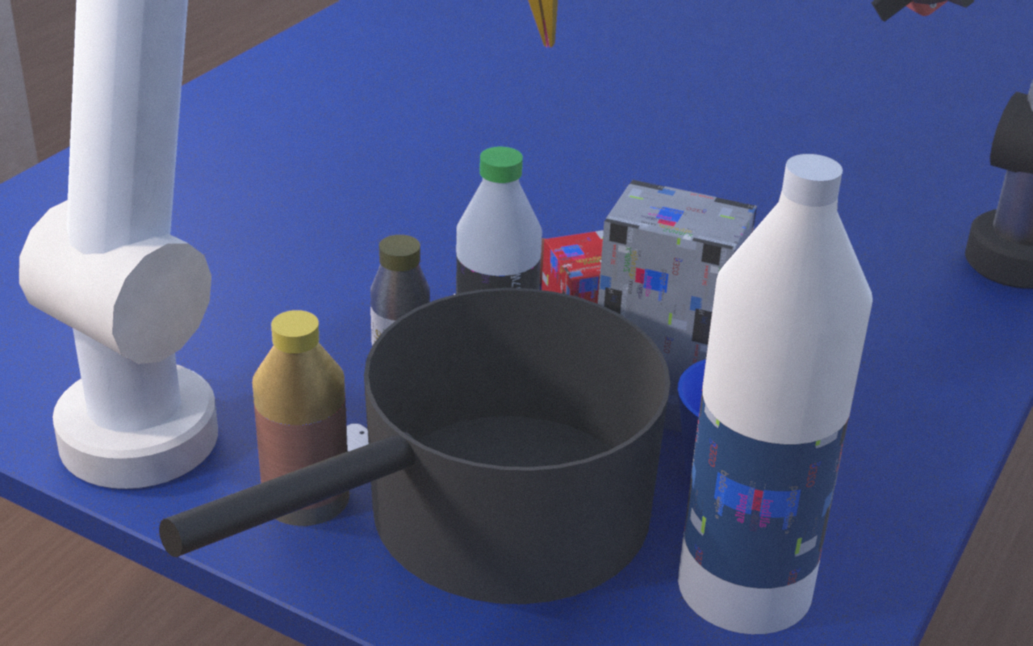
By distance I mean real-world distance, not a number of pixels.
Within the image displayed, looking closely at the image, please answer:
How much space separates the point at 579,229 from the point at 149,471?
1.592 feet

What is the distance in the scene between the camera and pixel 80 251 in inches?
37.42

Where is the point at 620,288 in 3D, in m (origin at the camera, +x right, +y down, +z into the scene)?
(0.074, -0.025, 1.047)

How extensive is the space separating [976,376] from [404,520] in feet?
1.64

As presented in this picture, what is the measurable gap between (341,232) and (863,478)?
0.52 metres

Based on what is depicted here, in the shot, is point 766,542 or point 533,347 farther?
point 533,347

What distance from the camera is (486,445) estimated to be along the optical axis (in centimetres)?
107.0

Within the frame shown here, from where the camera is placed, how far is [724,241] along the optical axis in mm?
1004

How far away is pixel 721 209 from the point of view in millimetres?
1039

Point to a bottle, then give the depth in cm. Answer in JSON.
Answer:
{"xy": [775, 408], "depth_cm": 82.9}

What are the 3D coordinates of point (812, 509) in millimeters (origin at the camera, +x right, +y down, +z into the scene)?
(177, 112, 879)

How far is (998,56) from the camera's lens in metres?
1.69

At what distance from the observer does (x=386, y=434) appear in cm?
91.6

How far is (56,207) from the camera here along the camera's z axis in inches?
38.62

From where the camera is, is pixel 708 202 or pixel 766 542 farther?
pixel 708 202

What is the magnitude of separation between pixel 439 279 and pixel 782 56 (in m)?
0.61

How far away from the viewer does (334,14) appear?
67.90 inches

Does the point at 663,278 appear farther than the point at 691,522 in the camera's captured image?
Yes
